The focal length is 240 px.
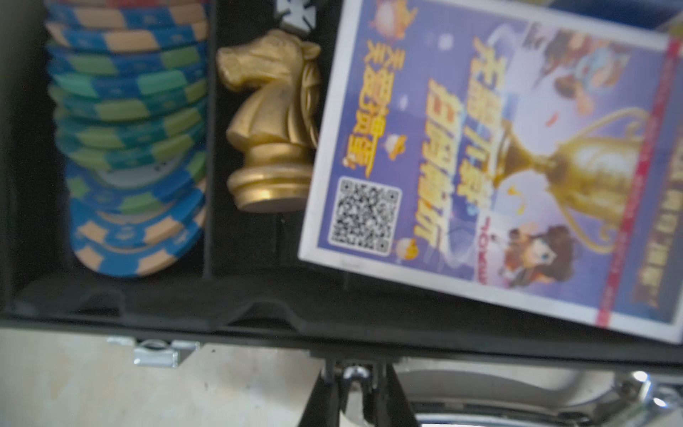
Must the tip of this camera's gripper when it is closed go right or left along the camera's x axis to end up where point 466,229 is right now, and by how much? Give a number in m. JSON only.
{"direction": "right", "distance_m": 0.042}

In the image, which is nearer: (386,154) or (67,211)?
(386,154)

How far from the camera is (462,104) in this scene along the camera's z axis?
0.079m

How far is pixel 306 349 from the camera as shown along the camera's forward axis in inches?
2.91

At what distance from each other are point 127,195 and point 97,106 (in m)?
0.030

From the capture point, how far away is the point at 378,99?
0.081 meters

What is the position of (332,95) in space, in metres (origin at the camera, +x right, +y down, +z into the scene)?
(-0.004, -0.041, 0.084)

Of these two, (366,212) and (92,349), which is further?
(92,349)

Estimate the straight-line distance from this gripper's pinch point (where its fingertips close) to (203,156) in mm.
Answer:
95

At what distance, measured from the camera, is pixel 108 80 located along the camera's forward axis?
79mm

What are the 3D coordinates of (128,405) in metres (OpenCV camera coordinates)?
(-0.109, 0.087, 0.119)

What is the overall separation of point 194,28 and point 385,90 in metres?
0.073

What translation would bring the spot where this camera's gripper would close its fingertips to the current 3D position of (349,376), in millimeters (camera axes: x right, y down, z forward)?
(1, -3, -19)

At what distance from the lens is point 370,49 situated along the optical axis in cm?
8.0

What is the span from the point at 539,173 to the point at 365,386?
87mm

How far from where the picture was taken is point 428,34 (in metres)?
0.079

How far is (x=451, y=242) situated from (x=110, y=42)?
128 millimetres

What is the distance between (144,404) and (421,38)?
195 mm

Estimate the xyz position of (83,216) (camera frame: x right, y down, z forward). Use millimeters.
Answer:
(-107, -1, 97)

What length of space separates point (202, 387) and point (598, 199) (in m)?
0.184

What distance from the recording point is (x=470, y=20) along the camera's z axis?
0.078 meters

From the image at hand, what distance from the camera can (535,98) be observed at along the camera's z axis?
79 mm

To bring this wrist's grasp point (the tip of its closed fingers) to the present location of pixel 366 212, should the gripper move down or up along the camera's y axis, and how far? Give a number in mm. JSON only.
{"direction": "up", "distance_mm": 52}

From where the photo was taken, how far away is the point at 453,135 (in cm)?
8.0

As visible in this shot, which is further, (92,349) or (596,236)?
(92,349)
